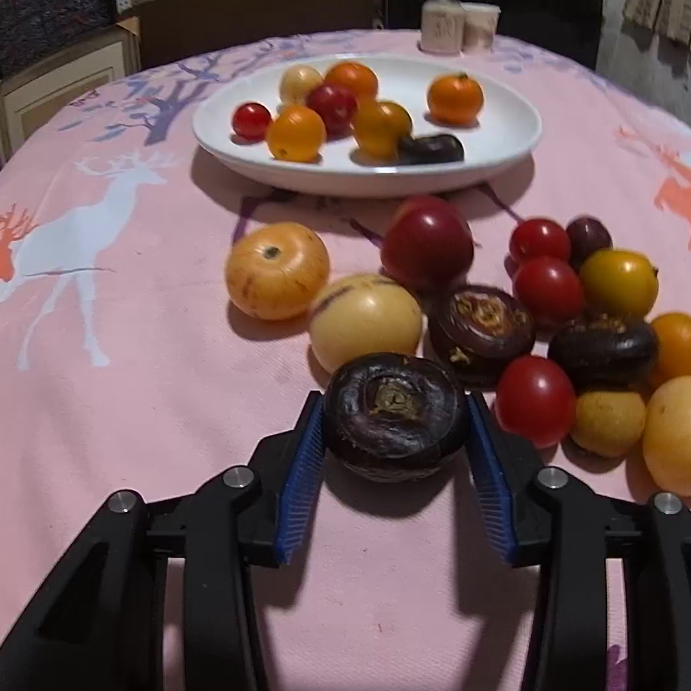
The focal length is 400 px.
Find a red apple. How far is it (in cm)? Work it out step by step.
Pixel: (426, 248)
Edges: (390, 226), (470, 265)
Size in the image = sqrt((470 - 390)^2 + (265 - 226)^2) = 89 px
Actual size: about 3.7 cm
Distance = focal length * actual size / size in the image = 400 * 3.7 / 89 = 16.6 cm
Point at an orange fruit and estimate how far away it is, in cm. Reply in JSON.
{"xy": [358, 78], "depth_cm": 27.0}
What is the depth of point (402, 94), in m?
0.340
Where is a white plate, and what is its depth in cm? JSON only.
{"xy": [509, 131], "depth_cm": 27.3}
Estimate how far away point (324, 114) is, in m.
0.247
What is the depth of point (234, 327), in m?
0.159
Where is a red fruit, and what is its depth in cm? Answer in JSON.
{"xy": [534, 405], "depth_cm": 11.3}
